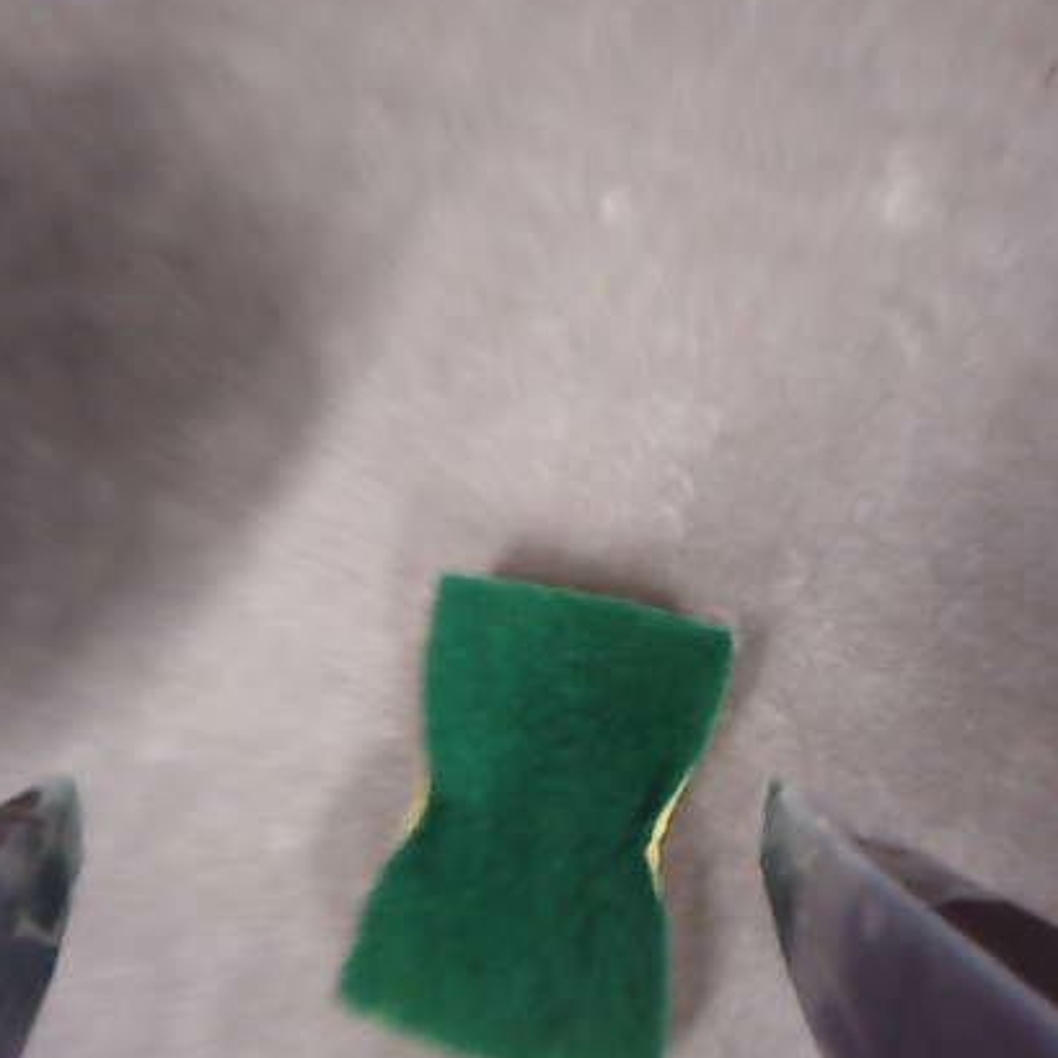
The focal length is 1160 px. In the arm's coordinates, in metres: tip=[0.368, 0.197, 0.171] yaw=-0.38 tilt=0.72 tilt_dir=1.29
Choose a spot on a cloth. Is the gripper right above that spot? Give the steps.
Cloth: pixel (547, 826)
Where the gripper would land: (466, 897)
Gap right in the image: about 0.018 m
Gap up in the image: about 0.015 m
Image right, in the arm's axes = (cos(yaw), sin(yaw)) = (cos(-0.38), sin(-0.38)) = (0.929, -0.371)
Image up, in the arm's axes = (-sin(yaw), cos(yaw)) = (0.371, 0.929)
Move = gap right * image right + gap up * image up = 0.018 * (0.929, -0.371) + 0.015 * (0.371, 0.929) = (0.022, 0.007) m
Goal = tip + move = (0.368, 0.197) + (0.022, 0.007) = (0.390, 0.204) m
Distance to move = sqrt(0.022^2 + 0.007^2) = 0.023 m
Lined up (within 0.02 m)? 0.023 >= 0.02, so no
